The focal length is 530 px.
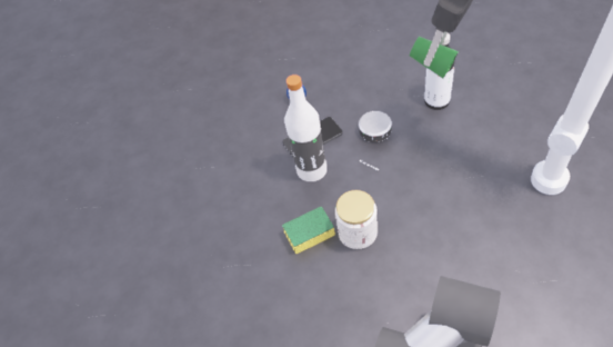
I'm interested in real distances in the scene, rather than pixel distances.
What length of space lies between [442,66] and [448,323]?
598mm

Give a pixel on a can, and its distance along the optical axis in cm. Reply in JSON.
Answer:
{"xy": [374, 127], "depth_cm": 135.9}

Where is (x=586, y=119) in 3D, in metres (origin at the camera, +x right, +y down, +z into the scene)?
(0.565, -0.110, 1.025)

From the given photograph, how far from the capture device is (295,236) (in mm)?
1191

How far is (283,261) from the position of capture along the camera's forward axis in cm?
119.8

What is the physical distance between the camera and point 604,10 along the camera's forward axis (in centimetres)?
157.2

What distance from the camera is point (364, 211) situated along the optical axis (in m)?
1.112

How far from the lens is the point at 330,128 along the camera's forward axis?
55.57 inches

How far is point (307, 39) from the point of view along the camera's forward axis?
5.423 feet

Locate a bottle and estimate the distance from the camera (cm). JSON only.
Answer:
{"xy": [304, 134], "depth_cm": 118.5}

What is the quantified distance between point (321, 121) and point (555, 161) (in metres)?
0.602

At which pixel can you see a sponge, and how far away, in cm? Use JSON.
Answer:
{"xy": [309, 229], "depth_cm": 119.7}

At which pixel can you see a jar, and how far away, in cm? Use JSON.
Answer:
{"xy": [357, 219], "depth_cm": 110.3}

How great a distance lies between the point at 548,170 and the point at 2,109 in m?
1.500

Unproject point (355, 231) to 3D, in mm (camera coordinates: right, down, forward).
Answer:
(107, 125, 1126)

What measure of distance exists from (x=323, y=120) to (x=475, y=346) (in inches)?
27.96

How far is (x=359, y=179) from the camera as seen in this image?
1.309 m

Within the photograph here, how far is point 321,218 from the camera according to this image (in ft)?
3.972
